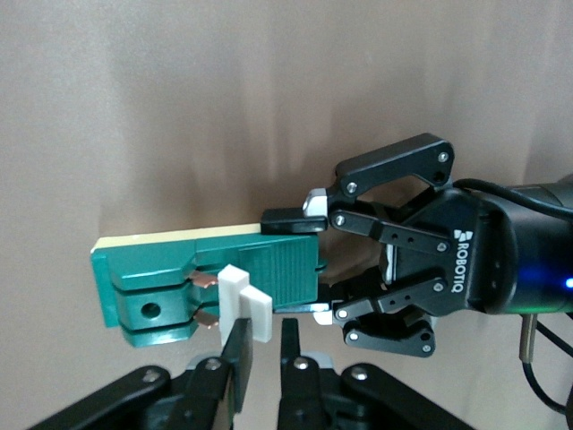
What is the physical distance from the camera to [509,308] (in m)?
0.181

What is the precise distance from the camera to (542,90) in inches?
8.99

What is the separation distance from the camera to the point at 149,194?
0.191m

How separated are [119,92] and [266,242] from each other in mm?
105

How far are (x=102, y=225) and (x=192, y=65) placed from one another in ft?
0.324

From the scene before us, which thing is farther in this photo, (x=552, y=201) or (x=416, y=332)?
(x=416, y=332)

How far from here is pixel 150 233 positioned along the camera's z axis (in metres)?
0.197

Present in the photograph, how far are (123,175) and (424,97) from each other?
181mm

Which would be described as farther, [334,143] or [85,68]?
[334,143]

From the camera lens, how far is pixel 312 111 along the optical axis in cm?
19.7

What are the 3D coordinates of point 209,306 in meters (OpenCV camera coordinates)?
(-0.042, 0.048, 0.184)

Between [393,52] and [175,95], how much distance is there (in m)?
0.124

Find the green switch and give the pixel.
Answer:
(269,262)

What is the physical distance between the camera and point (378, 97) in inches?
7.99

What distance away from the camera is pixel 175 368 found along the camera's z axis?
0.231m

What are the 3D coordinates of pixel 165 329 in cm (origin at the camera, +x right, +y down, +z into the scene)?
(-6.0, 5.5, 16.8)

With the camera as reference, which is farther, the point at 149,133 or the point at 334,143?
the point at 334,143

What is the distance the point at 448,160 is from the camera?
17.1 cm
